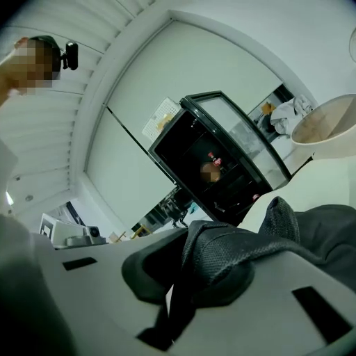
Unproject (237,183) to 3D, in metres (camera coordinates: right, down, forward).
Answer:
(0.394, 0.037, 0.630)

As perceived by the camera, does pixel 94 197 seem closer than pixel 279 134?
No

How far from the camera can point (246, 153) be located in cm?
41.9

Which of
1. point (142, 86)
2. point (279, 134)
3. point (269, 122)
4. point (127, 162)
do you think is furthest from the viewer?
point (127, 162)

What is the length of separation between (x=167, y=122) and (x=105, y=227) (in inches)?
115.86

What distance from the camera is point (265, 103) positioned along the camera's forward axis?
0.882 metres

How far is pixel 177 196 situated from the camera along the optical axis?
4.836 feet

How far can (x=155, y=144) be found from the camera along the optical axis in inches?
24.75

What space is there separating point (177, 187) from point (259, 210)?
1.085m

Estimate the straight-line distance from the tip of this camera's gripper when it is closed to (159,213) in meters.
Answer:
1.736

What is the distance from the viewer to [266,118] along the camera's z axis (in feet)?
3.054

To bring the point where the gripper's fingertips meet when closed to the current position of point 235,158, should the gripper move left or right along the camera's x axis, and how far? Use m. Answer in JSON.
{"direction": "right", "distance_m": 0.269}

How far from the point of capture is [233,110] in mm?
573

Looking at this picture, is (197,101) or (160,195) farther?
(160,195)

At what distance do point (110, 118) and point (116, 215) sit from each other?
6.446ft

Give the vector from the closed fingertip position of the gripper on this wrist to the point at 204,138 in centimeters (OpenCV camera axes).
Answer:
(15.5, -29.4, 50.0)

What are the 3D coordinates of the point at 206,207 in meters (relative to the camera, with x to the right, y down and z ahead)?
(0.172, 0.185, 0.623)

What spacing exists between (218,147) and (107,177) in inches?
80.89

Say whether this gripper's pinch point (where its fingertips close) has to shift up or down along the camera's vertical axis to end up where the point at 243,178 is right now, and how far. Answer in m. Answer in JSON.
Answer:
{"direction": "up", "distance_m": 0.046}

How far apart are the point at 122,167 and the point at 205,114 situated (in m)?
1.563

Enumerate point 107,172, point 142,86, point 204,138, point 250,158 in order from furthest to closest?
point 107,172
point 142,86
point 204,138
point 250,158

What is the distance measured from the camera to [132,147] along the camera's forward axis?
1419 mm

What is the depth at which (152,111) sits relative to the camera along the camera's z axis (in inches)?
45.06

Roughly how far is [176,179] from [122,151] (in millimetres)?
1296

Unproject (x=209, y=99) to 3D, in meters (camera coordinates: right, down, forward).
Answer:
(0.179, -0.477, 0.520)

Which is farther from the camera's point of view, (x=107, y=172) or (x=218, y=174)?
(x=107, y=172)

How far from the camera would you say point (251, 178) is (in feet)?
1.505
